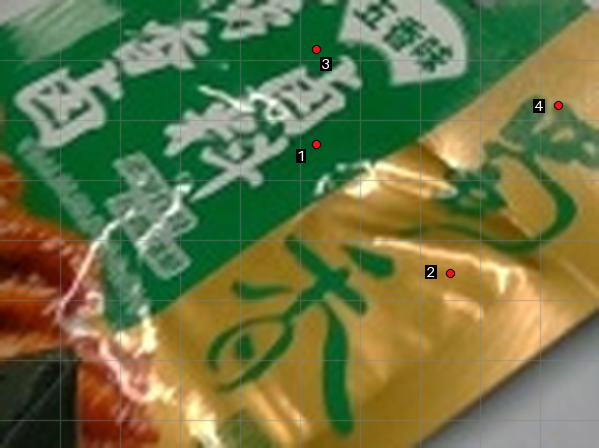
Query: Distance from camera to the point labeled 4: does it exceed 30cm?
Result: No.
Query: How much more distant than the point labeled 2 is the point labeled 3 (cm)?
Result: About 4cm.
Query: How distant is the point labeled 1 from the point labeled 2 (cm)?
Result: About 5cm.
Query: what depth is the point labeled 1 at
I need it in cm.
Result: About 22cm.
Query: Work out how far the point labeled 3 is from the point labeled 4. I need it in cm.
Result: About 6cm.
